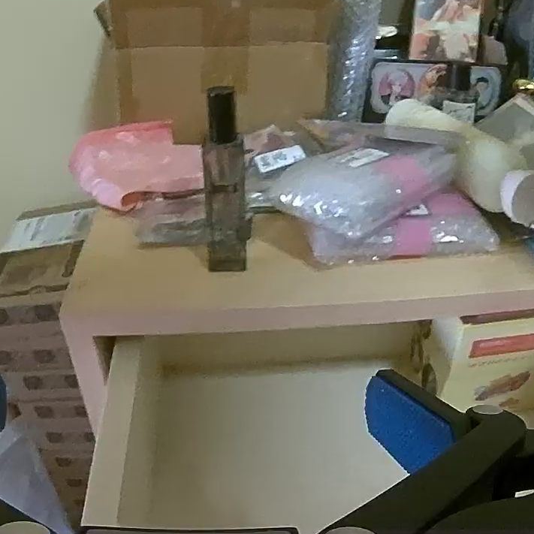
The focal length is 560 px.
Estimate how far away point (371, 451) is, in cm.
36.4
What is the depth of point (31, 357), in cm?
58.3
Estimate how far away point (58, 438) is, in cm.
65.8
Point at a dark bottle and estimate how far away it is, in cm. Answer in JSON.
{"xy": [227, 233], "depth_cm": 34.7}
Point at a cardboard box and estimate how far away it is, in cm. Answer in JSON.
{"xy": [186, 26], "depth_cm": 45.7}
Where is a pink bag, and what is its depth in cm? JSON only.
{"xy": [128, 162], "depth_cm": 46.3}
